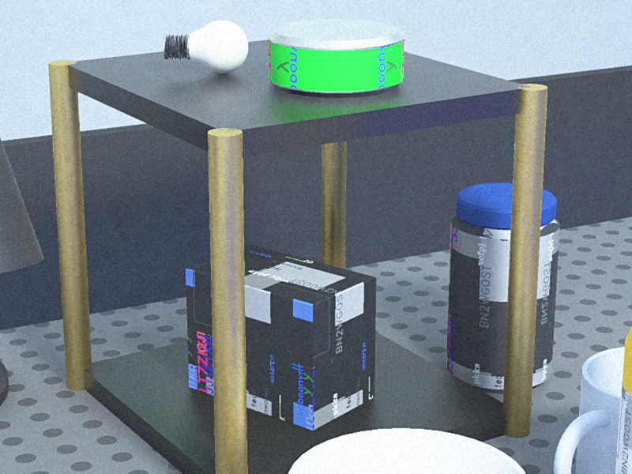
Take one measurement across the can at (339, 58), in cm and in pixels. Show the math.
Real size ≈ 8.3 cm
Endpoints: (268, 58), (403, 58)
Size in pixels = 403 − 268 = 135 px
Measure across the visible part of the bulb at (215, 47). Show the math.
Real size ≈ 5.5 cm
Endpoints: (163, 47), (247, 47)
Size in pixels = 247 − 163 = 84 px
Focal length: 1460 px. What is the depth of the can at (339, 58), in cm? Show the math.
Distance from the camera = focal length × real size / size in pixels = 1460 × 8.3 / 135 = 89.8 cm
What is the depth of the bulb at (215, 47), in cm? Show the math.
Distance from the camera = focal length × real size / size in pixels = 1460 × 5.5 / 84 = 95.6 cm
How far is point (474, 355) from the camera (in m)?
1.04
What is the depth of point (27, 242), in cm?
75.4
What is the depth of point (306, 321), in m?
0.93
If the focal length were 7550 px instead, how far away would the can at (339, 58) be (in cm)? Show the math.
Distance from the camera = focal length × real size / size in pixels = 7550 × 8.3 / 135 = 464.2 cm
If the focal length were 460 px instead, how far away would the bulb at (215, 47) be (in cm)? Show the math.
Distance from the camera = focal length × real size / size in pixels = 460 × 5.5 / 84 = 30.1 cm
